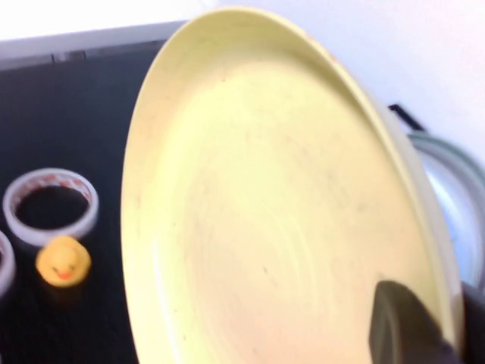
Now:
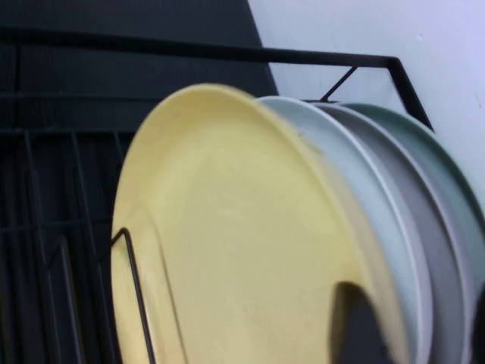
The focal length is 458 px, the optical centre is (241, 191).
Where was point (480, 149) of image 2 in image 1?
[479, 134]
